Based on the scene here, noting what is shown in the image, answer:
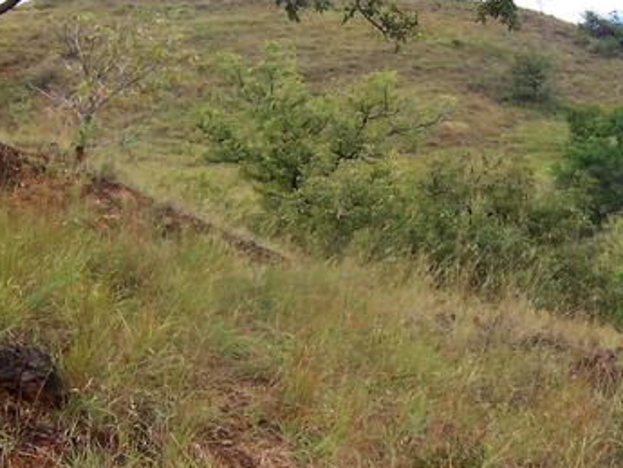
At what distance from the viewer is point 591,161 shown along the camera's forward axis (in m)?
37.2

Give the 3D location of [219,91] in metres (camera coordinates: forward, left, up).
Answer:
(19.78, 2.03, 3.21)

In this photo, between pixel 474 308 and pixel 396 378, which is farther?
pixel 474 308

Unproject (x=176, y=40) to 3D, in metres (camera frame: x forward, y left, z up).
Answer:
(15.16, 2.28, 3.31)

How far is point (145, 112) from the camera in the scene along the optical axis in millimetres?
38060

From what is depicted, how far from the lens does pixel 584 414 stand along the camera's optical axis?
3943mm

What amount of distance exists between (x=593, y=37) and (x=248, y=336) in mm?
72146

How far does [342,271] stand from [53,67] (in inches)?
1653

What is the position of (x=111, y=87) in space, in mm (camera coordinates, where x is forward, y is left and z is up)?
(14347, 3169, 2346)

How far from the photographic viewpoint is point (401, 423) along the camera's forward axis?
11.9 feet

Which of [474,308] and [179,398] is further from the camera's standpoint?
[474,308]

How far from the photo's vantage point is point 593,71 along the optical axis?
63.2 metres

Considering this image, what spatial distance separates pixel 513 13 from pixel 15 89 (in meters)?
39.5

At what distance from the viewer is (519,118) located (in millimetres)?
52211

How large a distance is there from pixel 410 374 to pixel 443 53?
192ft

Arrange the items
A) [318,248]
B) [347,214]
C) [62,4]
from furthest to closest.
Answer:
[62,4] > [347,214] > [318,248]

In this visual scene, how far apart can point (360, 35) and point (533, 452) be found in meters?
59.3

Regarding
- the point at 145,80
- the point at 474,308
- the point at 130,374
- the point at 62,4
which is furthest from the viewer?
the point at 62,4

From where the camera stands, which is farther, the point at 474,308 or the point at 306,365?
the point at 474,308

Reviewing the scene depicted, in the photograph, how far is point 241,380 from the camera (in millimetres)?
3981

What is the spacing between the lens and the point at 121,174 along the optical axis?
10.3 metres

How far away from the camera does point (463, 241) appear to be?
936cm

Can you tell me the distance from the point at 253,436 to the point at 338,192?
8.93m
